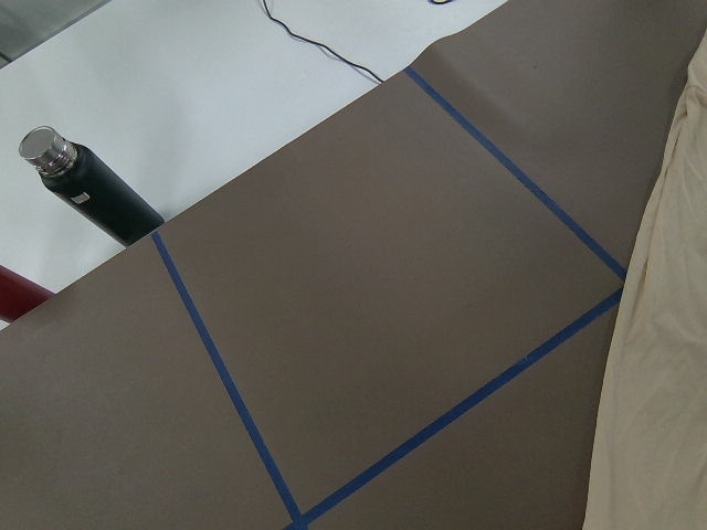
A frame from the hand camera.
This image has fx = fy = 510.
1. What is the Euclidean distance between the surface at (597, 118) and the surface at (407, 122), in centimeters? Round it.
Measured point to point, the surface at (597, 118) and the surface at (407, 122) are 22 centimeters apart.
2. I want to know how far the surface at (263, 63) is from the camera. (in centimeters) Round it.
In this image, the depth of the surface at (263, 63) is roughly 91 centimeters.
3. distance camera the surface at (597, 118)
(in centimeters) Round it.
In this image, the depth of the surface at (597, 118) is roughly 60 centimeters.
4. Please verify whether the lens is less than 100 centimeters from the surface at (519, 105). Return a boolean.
true
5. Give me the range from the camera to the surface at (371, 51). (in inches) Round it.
The surface at (371, 51) is at a depth of 34 inches.
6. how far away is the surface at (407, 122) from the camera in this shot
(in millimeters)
From the viewpoint of this photo, the surface at (407, 122) is 657 millimeters away.
